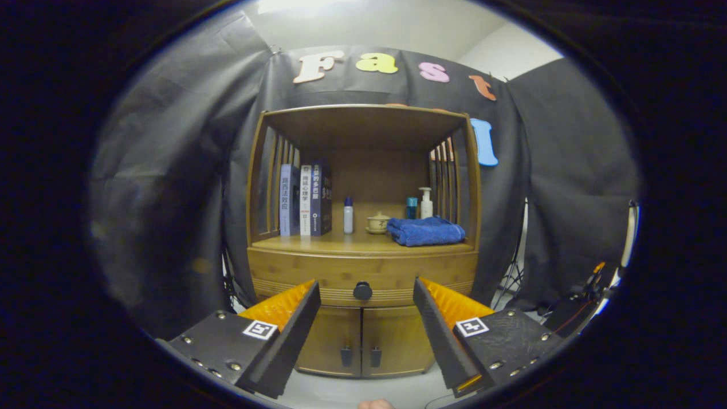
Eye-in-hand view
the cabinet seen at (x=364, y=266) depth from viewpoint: 364 mm
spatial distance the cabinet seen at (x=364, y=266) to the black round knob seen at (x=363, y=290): 58 mm
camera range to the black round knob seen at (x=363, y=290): 327 mm
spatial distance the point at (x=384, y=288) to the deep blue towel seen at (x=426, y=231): 184 mm
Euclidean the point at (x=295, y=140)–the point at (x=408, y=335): 803 mm
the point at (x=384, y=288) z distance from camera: 364 mm
